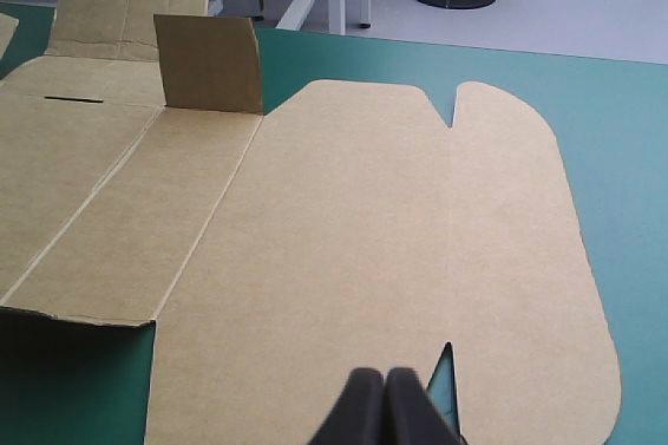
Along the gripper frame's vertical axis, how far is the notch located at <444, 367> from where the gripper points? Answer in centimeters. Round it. Down by 11 cm
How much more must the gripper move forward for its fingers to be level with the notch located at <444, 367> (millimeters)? 188 mm
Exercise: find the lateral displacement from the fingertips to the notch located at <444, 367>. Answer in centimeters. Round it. Right by 4 cm
